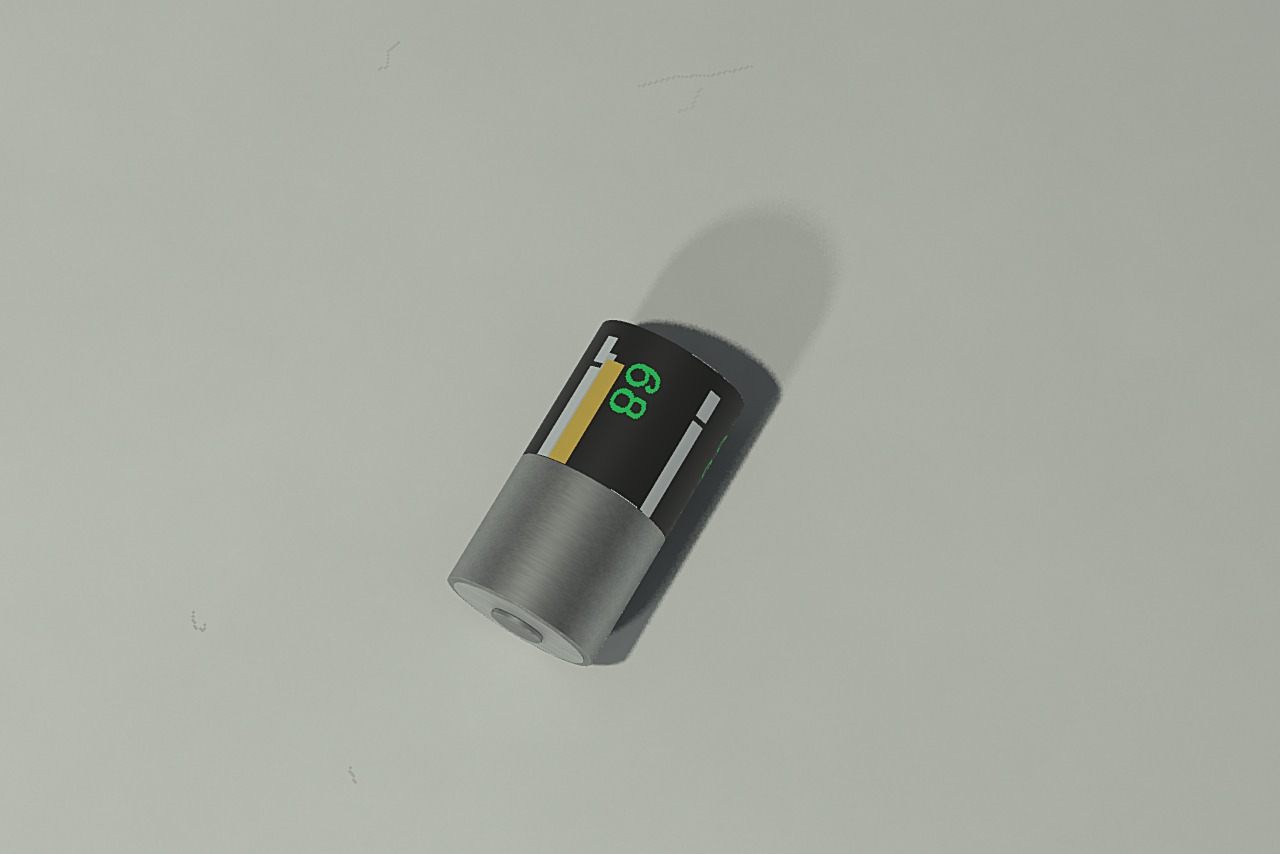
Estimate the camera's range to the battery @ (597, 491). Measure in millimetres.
around 785 mm
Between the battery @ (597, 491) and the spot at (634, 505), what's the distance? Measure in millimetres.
around 8 mm
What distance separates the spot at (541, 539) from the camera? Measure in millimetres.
around 783 mm
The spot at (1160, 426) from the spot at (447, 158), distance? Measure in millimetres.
around 156 mm
